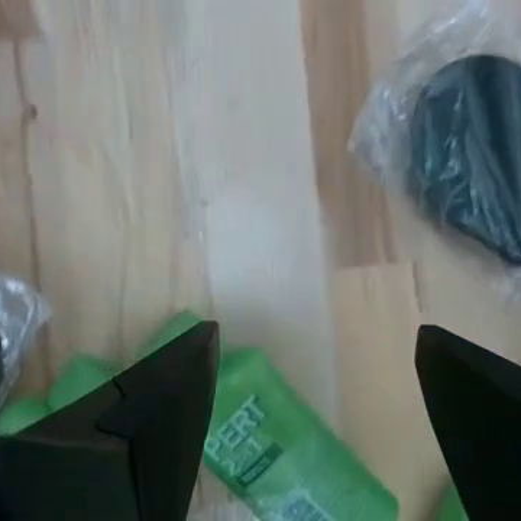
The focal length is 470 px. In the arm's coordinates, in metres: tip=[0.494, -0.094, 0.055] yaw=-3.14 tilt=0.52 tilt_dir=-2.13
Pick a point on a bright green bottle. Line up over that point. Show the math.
Bright green bottle: at (271, 452)
Where the gripper would land: (251, 326)
Error right in the image ≈ 0.000 m
Error up in the image ≈ -0.037 m
Image right, in the arm's axes = (cos(yaw), sin(yaw)) = (cos(-3.14), sin(-3.14)) = (-1.000, -0.002)
Image up, in the arm's axes = (-sin(yaw), cos(yaw)) = (0.002, -1.000)
Move = error right · image right + error up · image up = 0.000 · (-1.000, -0.002) + (-0.037) · (0.002, -1.000) = (0.000, 0.037) m
Goal = tip + move = (0.494, -0.094) + (0.000, 0.037) = (0.494, -0.057) m
Length of the move = √(0.000² + 0.037²) = 0.037 m
Lined up to begin with (within 0.02 m)? 0.037 ≥ 0.02, so no
